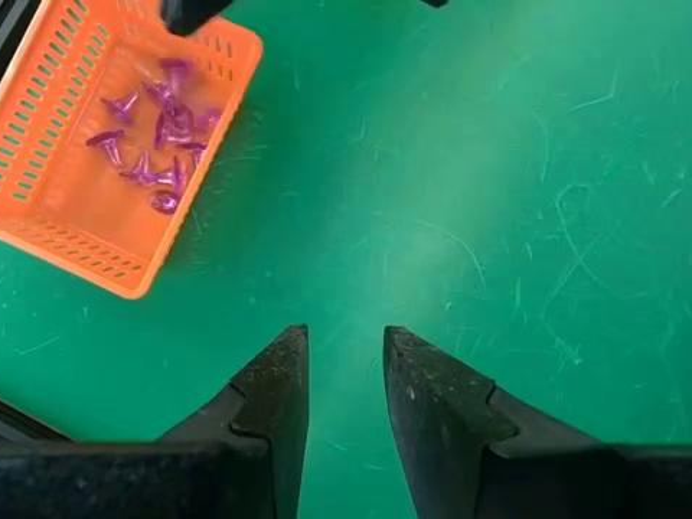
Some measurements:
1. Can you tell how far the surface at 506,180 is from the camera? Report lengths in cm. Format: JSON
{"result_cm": 31.7}
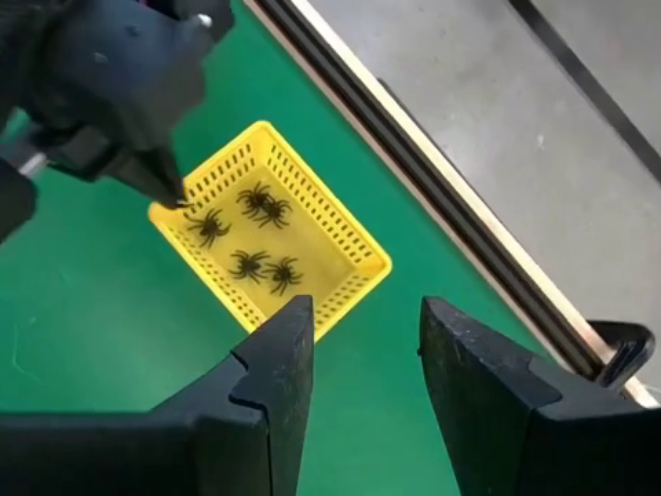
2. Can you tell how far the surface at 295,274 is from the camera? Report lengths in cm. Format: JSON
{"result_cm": 38.2}
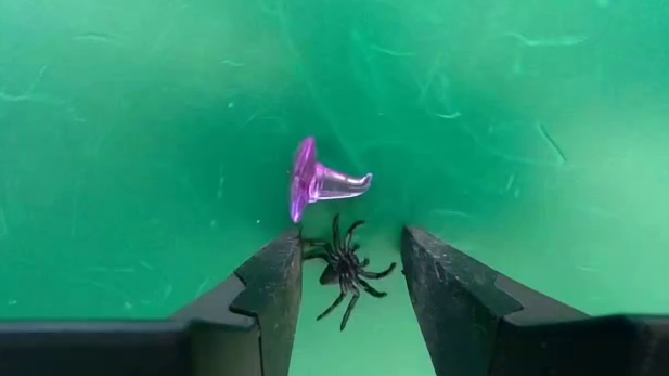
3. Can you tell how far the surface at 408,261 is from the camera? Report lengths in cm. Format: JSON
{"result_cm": 10.1}
